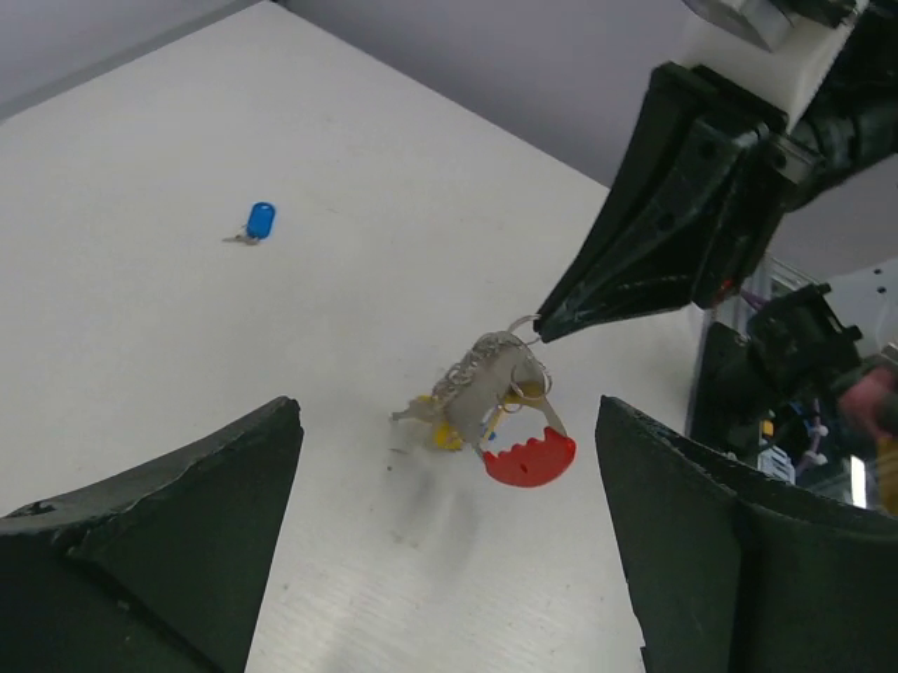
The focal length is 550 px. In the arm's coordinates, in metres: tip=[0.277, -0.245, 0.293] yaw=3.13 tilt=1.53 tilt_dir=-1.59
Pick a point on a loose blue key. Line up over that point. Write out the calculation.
Loose blue key: pixel (260, 222)
Where the gripper would land: (333, 609)
Gap right in the picture ≈ -0.117 m
Gap up in the picture ≈ 0.324 m
Picture right, in the arm's axes = (cos(yaw), sin(yaw)) = (cos(3.13), sin(3.13)) = (-1.000, 0.012)
Picture up, in the arm's axes = (-sin(yaw), cos(yaw)) = (-0.012, -1.000)
Move = gap right × picture right + gap up × picture up = -0.117 × (-1.000, 0.012) + 0.324 × (-0.012, -1.000) = (0.113, -0.325) m
New position = tip + move = (0.277, -0.245) + (0.113, -0.325) = (0.390, -0.570) m
Length of the move = √(0.113² + (-0.325)²) = 0.344 m
Lined up before moving (within 0.02 m)? 0.344 ≥ 0.02, so no
